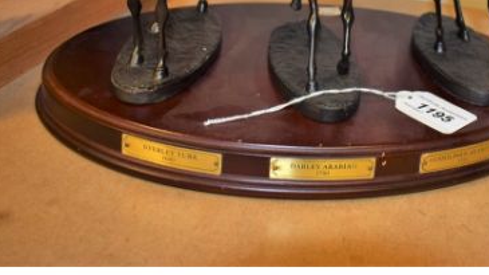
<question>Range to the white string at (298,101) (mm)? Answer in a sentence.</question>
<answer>The camera sees the white string at (298,101) at a depth of 676 millimeters.</answer>
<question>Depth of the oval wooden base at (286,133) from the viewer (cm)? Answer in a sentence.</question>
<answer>In camera coordinates, the oval wooden base at (286,133) has a depth of 65.6 centimeters.</answer>
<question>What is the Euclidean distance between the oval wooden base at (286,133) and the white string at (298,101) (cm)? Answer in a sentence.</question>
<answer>The oval wooden base at (286,133) and the white string at (298,101) are 2.9 centimeters apart.</answer>
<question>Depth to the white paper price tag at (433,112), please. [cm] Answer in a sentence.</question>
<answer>The white paper price tag at (433,112) sits 69.2 centimeters from the camera.</answer>
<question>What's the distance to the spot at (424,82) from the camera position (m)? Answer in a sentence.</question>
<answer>The distance between the lens and the spot at (424,82) is 0.743 meters.</answer>
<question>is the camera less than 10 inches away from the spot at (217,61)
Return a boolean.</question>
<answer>False</answer>
